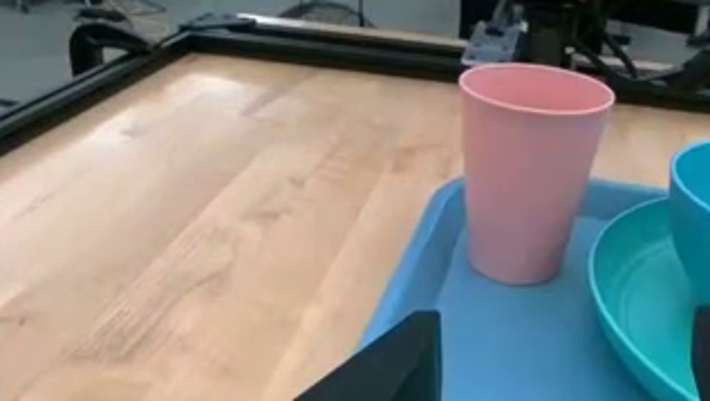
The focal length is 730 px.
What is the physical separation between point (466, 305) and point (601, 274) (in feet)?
0.25

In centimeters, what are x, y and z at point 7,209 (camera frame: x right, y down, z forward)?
(-21.0, 0.6, 49.5)

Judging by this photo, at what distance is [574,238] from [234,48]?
0.47 meters

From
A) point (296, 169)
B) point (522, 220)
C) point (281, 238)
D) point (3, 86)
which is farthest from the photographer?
point (3, 86)

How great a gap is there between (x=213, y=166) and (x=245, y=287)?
0.16 metres

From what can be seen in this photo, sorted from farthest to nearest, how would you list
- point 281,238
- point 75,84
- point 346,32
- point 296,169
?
point 346,32 → point 75,84 → point 296,169 → point 281,238

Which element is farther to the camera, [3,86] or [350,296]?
[3,86]

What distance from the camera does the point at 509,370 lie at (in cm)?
34.6

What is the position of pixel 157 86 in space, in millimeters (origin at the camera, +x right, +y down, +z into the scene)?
(-176, -105, 713)

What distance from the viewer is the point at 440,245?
0.43 m

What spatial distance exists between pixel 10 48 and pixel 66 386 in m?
3.73

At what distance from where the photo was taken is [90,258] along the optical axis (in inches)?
17.45

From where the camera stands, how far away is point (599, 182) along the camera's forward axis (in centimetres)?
48.3

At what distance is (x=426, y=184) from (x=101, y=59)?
1.308 ft

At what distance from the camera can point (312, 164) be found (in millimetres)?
564

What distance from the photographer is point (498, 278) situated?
41.7 cm

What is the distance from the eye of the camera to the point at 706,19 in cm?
101.5

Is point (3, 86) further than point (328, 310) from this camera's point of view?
Yes

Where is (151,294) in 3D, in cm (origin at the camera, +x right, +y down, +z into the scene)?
(-10.5, 5.0, 41.1)

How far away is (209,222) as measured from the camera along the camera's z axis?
48.3cm

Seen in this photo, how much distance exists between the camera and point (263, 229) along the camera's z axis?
18.67 inches

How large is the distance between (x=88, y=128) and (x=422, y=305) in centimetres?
35.2

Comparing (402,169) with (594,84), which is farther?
(402,169)
